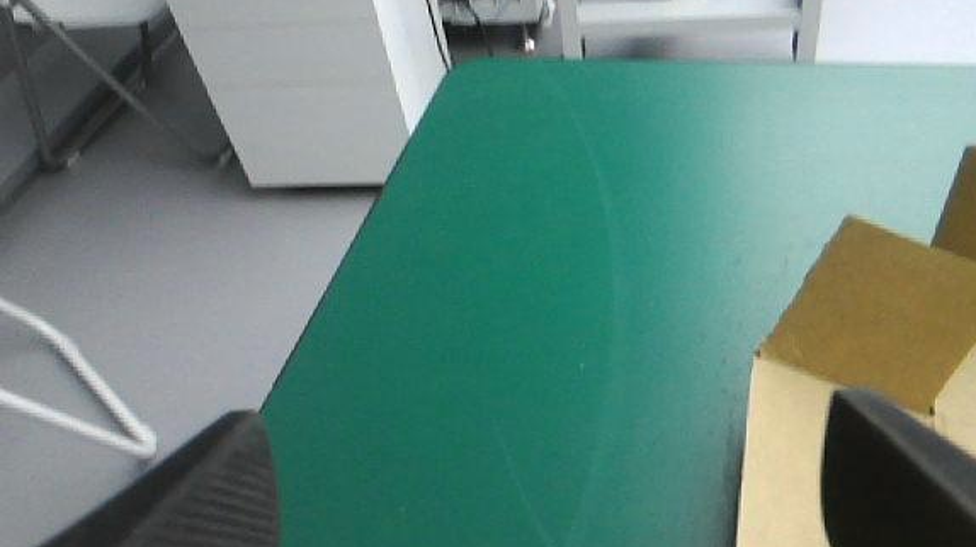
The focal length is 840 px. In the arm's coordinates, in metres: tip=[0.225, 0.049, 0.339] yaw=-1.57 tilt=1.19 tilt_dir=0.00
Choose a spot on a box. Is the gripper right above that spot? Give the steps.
Box: at (964, 325)
Where the gripper would land: below the picture
Offset right in the picture ≈ 0.196 m
Offset up in the picture ≈ 0.194 m
Picture right, in the arm's axes = (cos(yaw), sin(yaw)) = (cos(-1.57), sin(-1.57)) = (0.001, -1.000)
Picture up, in the arm's axes = (-sin(yaw), cos(yaw)) = (1.000, 0.001)
Move = offset right · picture right + offset up · picture up = 0.196 · (0.001, -1.000) + 0.194 · (1.000, 0.001) = (0.194, -0.196) m
Target = tip + move = (0.225, 0.049) + (0.194, -0.196) = (0.419, -0.147) m
Length of the move = √(0.194² + (-0.196)²) = 0.276 m
Lined up (within 0.02 m)? 0.276 ≥ 0.02, so no
